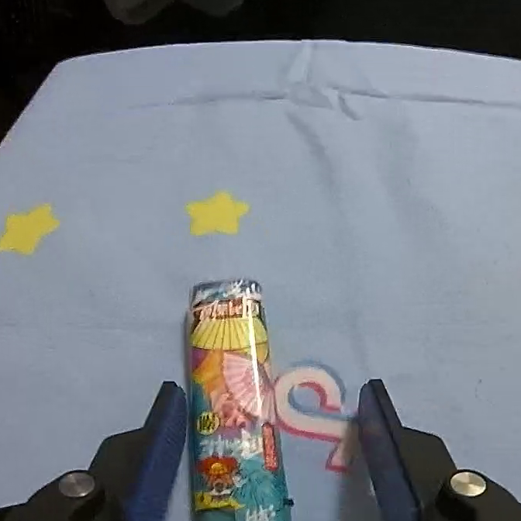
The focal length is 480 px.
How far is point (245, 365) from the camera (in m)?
0.124
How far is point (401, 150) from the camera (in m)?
0.199
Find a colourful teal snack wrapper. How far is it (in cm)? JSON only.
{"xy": [236, 422], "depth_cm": 11.4}
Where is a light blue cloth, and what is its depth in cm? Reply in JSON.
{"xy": [510, 220], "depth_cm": 17.2}
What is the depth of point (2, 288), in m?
0.156
